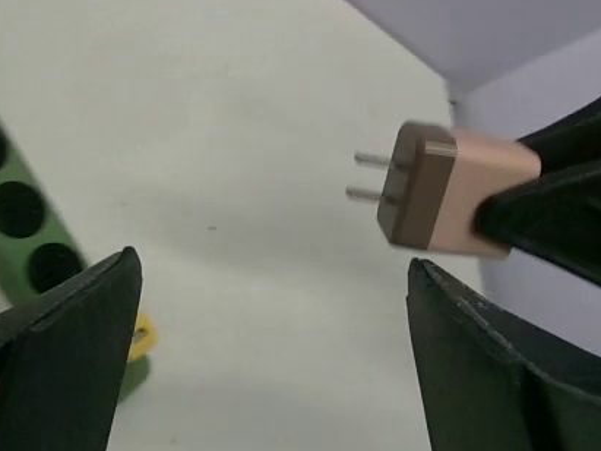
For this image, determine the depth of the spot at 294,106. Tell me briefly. Roughly 65.0 cm.
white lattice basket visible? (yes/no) no
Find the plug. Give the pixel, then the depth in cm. 437,188, 18.4 cm
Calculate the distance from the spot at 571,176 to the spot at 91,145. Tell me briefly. They're about 36.0 cm apart.
